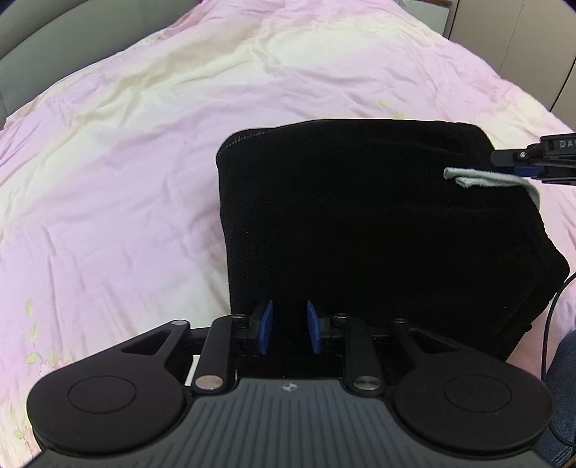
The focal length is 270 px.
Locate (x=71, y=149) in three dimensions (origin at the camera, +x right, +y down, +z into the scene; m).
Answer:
(-0.332, -0.135, 0.287)

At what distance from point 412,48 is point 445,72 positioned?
0.324ft

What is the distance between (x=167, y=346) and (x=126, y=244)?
0.18 meters

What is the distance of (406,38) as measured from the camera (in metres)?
0.46

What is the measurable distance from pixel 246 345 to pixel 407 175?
15.7 cm

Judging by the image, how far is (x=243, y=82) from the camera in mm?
344

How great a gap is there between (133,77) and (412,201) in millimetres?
451

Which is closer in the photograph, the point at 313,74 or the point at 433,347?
the point at 433,347

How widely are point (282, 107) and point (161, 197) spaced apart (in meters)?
0.19

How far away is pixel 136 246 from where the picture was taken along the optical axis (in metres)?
0.21

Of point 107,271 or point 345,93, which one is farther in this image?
point 345,93

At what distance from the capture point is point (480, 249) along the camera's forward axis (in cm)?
17.3

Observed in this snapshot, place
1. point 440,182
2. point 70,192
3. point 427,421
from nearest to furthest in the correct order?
point 427,421 → point 440,182 → point 70,192

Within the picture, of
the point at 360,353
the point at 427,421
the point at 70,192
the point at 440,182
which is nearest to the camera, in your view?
the point at 427,421

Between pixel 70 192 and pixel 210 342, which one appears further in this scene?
pixel 70 192

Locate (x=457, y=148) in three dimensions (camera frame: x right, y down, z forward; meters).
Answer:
(0.151, -0.083, 0.202)

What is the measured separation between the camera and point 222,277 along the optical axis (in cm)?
20.3

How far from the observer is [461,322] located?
157 millimetres

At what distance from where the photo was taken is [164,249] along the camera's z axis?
0.21 m

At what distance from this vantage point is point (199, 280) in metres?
0.20

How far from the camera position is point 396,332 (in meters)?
0.09

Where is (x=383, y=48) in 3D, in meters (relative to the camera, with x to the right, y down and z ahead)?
(0.182, -0.379, 0.415)

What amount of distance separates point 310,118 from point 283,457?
32.6 centimetres
